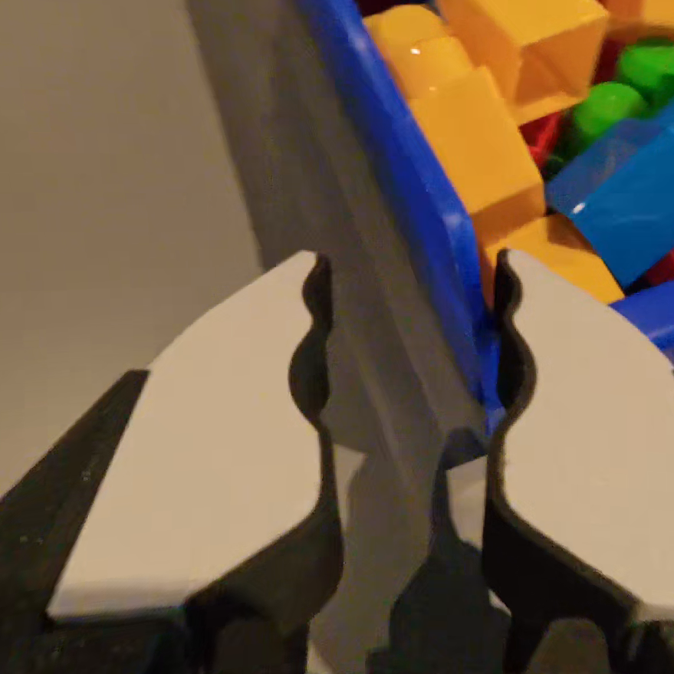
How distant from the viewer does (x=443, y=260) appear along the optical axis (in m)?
0.131

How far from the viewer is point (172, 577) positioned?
0.227ft

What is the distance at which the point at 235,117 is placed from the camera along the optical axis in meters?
0.270

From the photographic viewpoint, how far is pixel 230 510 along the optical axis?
7.5 cm

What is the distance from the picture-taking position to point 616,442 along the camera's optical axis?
0.079 m

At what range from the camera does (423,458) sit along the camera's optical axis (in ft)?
0.619

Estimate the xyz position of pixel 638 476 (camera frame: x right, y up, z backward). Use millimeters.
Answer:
(39, -18, -74)

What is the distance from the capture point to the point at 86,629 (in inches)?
2.59

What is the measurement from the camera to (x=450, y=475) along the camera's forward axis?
0.185 meters

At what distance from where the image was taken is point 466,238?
117 millimetres

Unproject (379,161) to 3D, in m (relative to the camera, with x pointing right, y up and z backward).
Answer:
(0.015, 0.053, -0.183)
